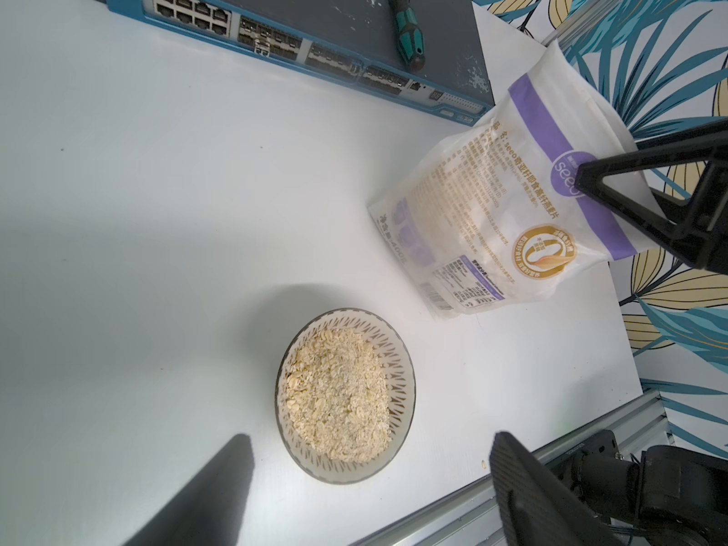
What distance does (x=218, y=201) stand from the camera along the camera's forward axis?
269 millimetres

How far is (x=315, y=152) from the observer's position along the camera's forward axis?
32.8 centimetres

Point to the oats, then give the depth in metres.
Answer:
[336, 396], 0.230 metres

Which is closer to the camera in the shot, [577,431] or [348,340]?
[348,340]

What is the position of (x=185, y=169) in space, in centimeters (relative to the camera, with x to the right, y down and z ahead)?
(-15.0, -8.2, 26.2)

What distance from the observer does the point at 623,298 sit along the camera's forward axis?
61.7 cm

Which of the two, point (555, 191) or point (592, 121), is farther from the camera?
point (555, 191)

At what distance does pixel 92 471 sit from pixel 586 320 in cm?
63.2

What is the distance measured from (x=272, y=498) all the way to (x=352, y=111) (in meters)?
0.371

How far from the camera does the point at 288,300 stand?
278mm

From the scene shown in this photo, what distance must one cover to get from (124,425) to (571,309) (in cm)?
57.5

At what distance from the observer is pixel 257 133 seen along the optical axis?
0.301 metres

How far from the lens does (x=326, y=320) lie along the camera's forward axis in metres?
0.237

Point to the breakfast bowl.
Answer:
(402, 378)

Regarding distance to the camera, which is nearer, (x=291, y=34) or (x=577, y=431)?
(x=291, y=34)

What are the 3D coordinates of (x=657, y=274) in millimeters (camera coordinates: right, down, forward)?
(558, 3, 568)

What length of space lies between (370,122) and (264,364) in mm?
287

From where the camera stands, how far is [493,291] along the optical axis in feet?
0.900

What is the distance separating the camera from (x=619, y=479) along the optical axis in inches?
13.82
